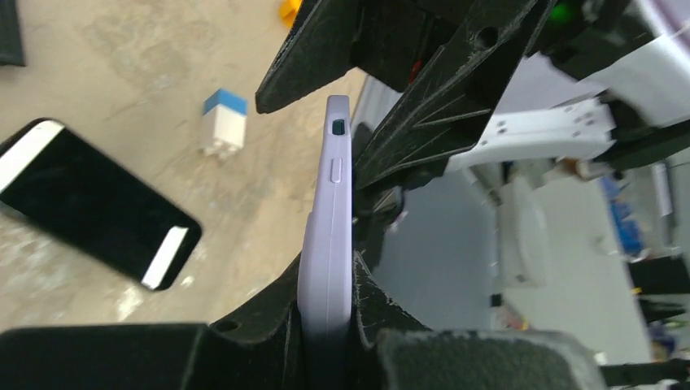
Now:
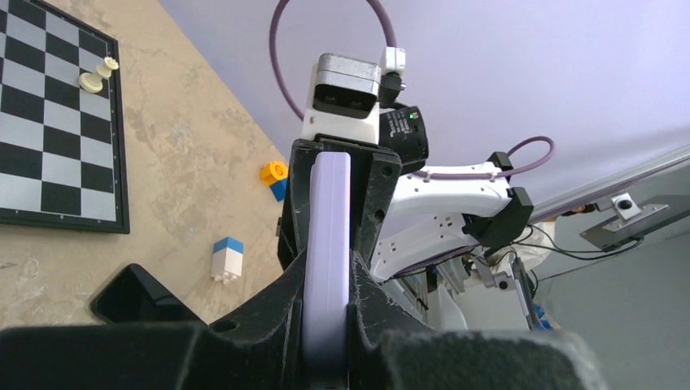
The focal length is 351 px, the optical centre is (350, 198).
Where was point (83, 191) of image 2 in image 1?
out of view
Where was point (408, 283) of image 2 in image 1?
[479, 173]
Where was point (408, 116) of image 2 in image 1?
out of view
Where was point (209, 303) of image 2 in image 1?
[198, 186]
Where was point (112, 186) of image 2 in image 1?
out of view
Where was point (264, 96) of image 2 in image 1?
out of view
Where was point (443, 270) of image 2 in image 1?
[520, 160]
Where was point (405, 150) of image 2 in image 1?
out of view
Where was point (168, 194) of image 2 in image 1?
[118, 19]
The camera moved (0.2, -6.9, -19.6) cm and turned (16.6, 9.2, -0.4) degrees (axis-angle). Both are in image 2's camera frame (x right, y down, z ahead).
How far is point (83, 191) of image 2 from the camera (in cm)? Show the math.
Match in image 1: out of view, so can't triangulate
Depth by eye ≈ 38.8 cm
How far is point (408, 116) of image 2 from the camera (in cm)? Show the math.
Match in image 1: out of view, so can't triangulate
Depth by eye ≈ 33.6 cm
